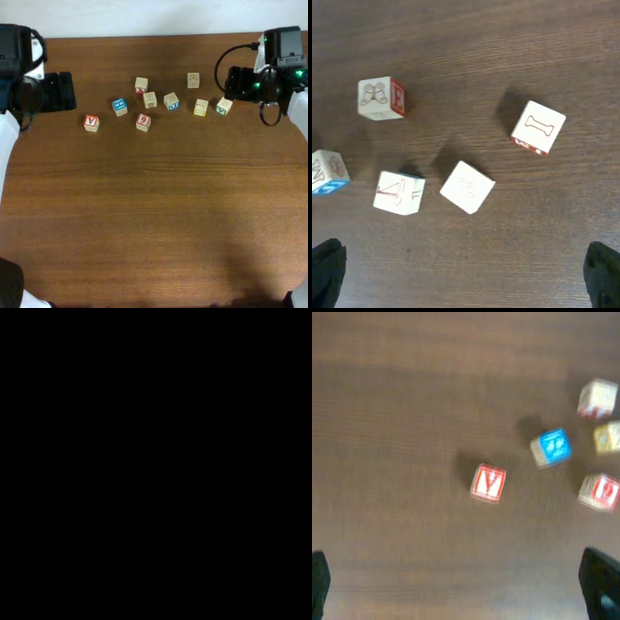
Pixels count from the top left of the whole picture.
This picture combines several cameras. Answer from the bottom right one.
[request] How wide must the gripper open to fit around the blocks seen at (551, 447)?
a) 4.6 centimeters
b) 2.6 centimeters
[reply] a)
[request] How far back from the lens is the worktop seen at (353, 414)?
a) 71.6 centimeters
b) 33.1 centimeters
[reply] b)
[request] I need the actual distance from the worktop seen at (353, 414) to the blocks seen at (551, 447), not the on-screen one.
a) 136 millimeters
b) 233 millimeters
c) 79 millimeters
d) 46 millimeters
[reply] b)
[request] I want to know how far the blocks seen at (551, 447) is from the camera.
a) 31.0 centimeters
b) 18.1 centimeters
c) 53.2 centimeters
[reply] a)
